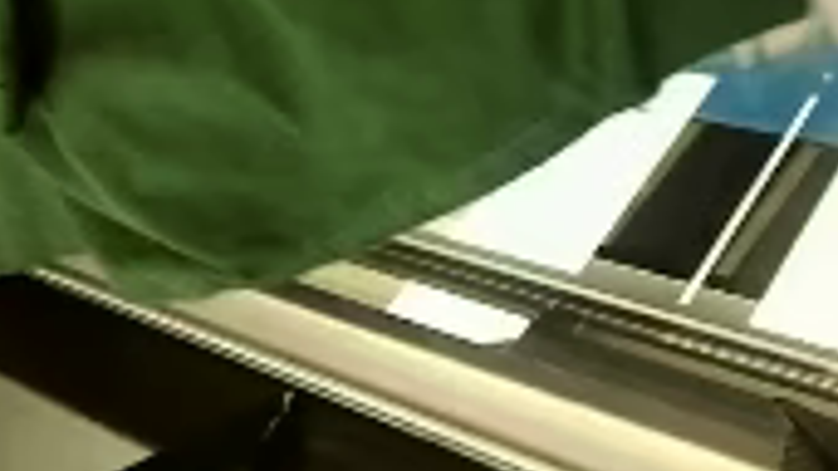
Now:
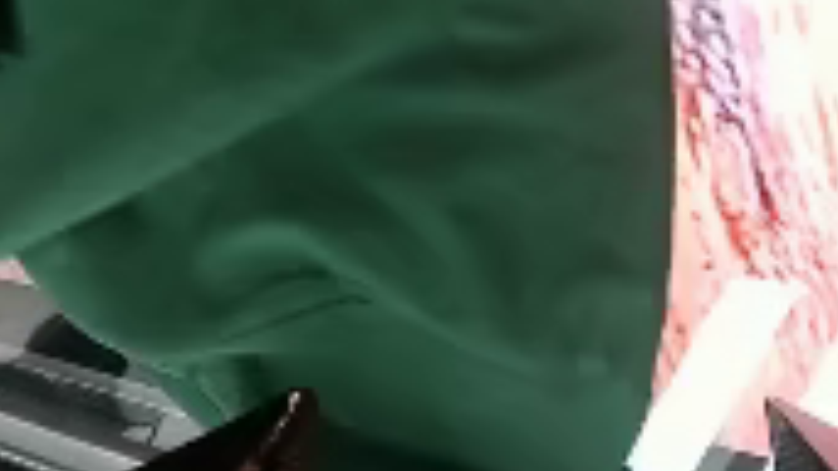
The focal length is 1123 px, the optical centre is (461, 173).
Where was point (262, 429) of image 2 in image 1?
on the gripper
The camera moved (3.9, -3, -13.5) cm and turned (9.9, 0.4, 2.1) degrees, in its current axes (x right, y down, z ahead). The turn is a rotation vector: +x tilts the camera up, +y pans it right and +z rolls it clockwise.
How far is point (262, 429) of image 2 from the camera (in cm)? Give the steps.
Match in image 1: it moves with the camera, so can't triangulate
Estimated depth ≈ 14.6 cm
